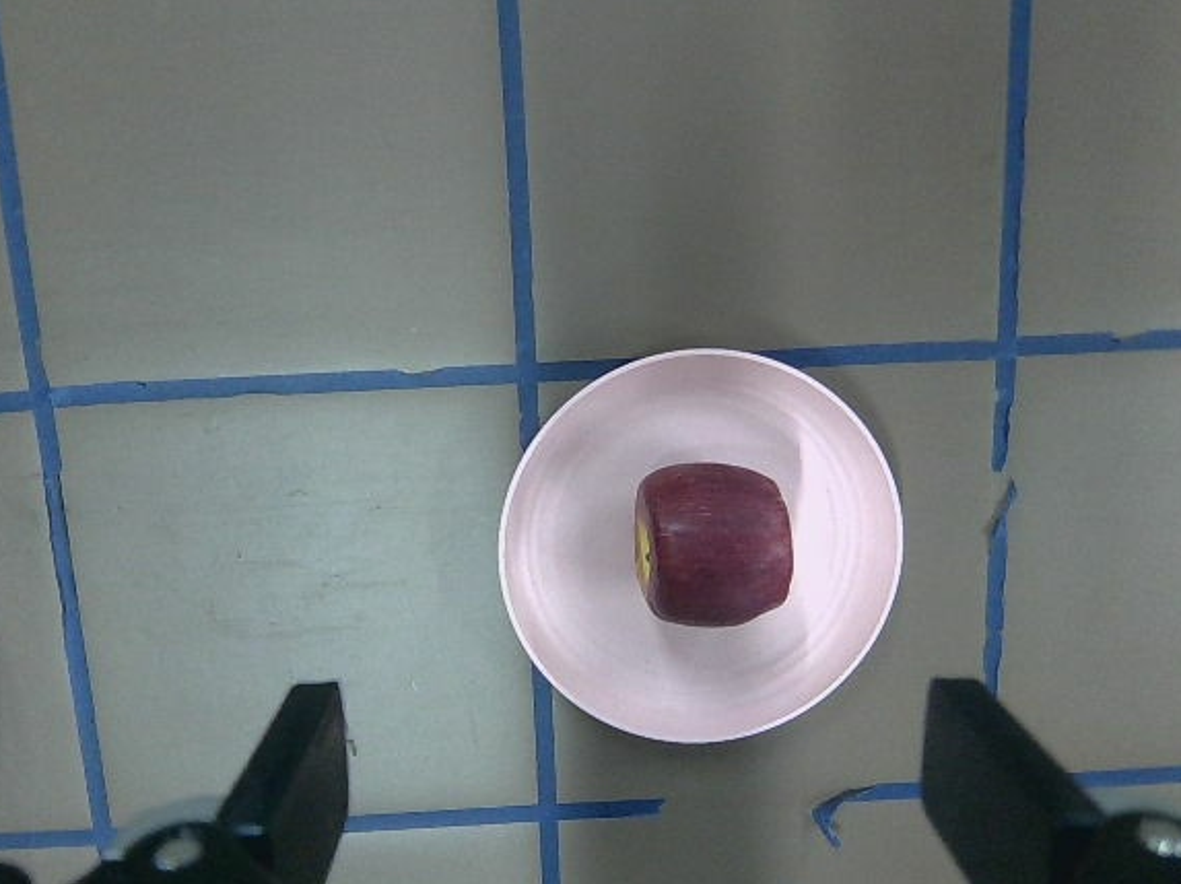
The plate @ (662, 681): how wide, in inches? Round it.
8in

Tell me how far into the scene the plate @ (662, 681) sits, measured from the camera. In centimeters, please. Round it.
50cm

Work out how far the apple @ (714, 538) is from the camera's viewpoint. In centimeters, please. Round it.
41cm

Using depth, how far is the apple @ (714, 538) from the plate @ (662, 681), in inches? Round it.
5in

